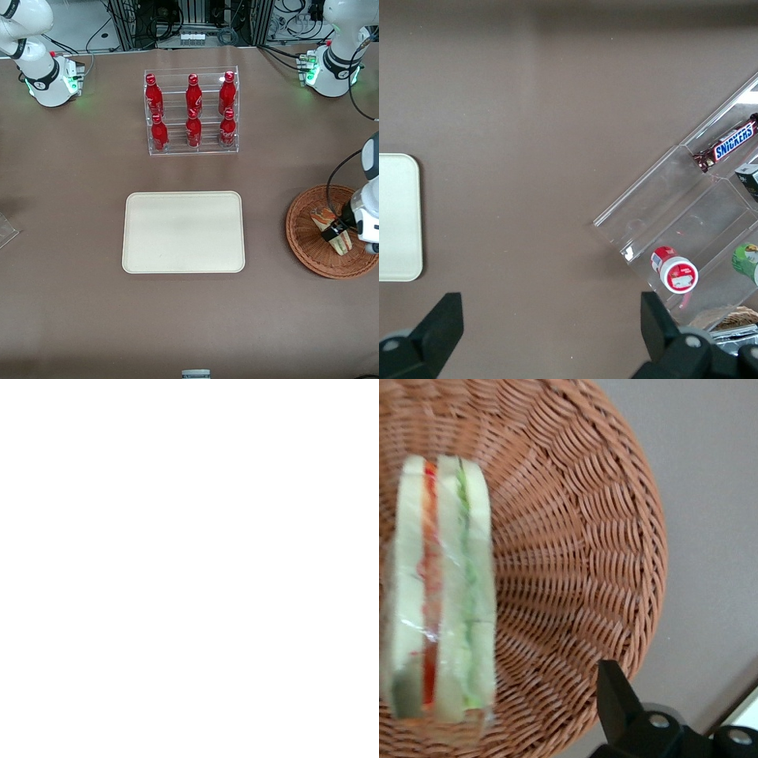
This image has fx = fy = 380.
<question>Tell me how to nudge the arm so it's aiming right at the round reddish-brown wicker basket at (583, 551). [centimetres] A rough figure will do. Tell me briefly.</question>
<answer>Roughly 6 cm right and 3 cm up.</answer>
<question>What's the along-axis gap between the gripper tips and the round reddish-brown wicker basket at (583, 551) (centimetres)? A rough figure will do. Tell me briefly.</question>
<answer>Approx. 10 cm.</answer>
